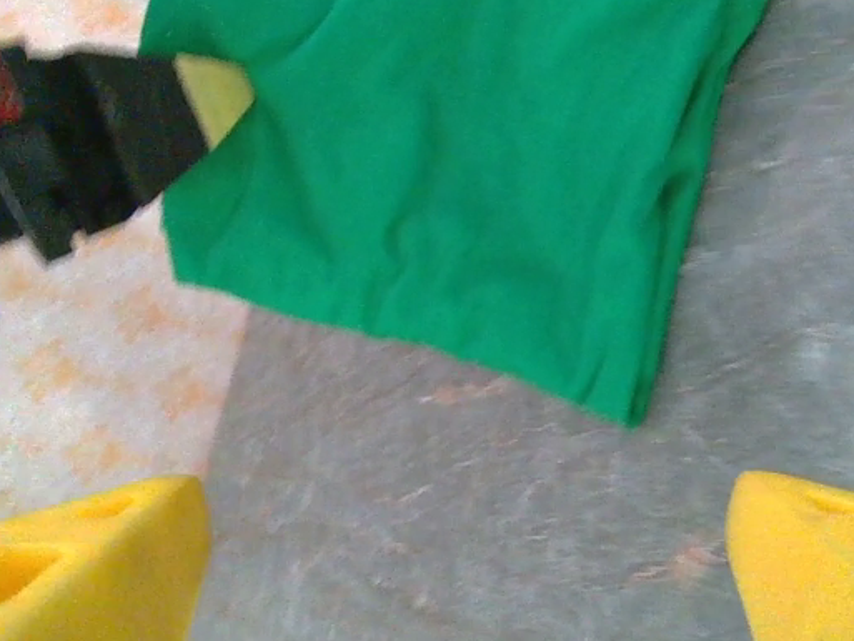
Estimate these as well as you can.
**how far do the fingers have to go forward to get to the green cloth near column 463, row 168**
about 7.7 inches

